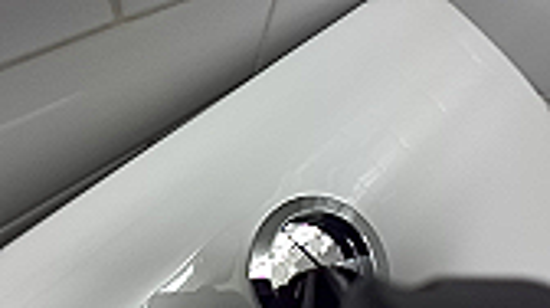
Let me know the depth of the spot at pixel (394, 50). 270 mm
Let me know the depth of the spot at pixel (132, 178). 198 mm
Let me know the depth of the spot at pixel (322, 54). 270 mm
